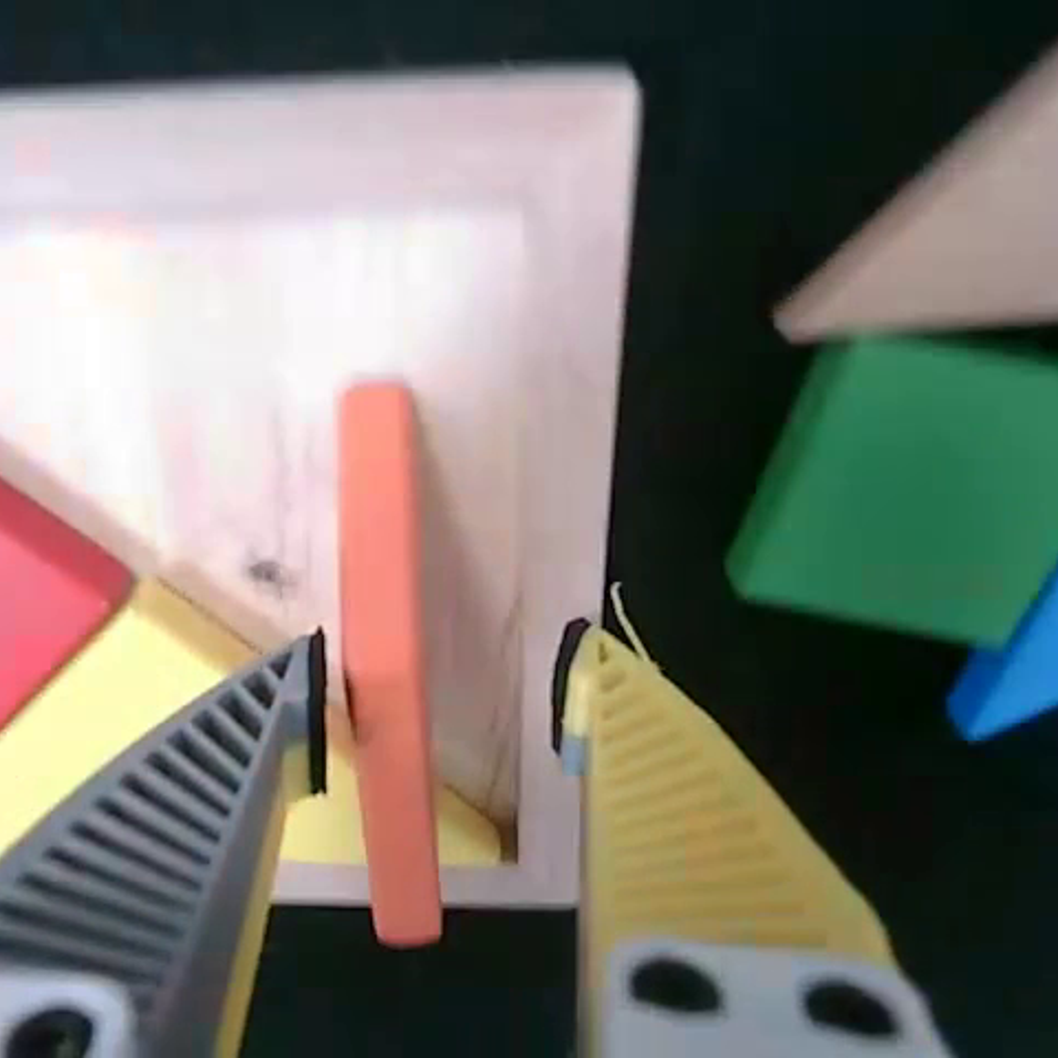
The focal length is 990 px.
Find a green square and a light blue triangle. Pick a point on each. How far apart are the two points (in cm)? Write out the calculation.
Green square: at (940, 468), depth ≈ 12.7 cm
Light blue triangle: at (1052, 662), depth ≈ 14.1 cm
Difference in the image plane ≈ 3.5 cm
Depth difference = 14.1 - 12.7 = 1.4 cm
Distance = √(difference in the image plane² + depth difference²) = √(3.5² + 1.4²) = 3.8 cm
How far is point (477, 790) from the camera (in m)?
0.166
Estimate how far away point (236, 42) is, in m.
0.116
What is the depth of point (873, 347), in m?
0.122
